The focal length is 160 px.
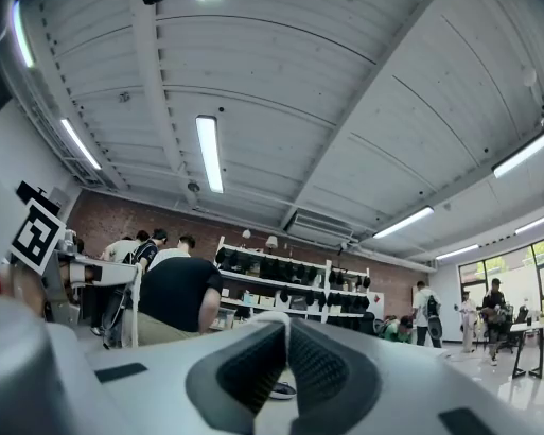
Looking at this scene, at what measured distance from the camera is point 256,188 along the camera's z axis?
113.97 inches

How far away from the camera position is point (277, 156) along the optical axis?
216.8 cm

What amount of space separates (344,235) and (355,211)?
560mm

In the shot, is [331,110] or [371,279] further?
[371,279]

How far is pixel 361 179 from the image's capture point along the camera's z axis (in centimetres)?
214.4

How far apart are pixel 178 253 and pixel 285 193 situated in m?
1.94

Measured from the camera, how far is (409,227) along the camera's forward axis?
2745 millimetres

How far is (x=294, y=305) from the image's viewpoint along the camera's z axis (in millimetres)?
2419

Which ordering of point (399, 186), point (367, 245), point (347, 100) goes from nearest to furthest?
point (347, 100) → point (399, 186) → point (367, 245)

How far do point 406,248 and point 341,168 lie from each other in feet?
11.49

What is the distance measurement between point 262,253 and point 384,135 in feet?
8.05

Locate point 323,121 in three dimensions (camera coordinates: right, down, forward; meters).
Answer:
(0.530, -1.055, 1.570)

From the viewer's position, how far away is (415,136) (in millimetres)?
1310

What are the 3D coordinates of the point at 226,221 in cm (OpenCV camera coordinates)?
(-98.8, 7.0, 344.0)

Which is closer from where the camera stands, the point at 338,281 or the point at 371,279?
the point at 338,281

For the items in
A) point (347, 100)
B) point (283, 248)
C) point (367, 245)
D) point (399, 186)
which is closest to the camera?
point (347, 100)

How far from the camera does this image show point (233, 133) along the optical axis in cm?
195.0

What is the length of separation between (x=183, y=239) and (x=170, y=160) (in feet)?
4.31

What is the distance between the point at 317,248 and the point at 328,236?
0.51 m

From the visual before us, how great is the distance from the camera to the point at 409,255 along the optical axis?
3.42m

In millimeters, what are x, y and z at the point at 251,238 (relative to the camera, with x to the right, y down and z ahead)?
(-444, 446, 3463)

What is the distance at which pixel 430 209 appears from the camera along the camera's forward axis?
1.67 meters

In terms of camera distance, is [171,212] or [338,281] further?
[171,212]
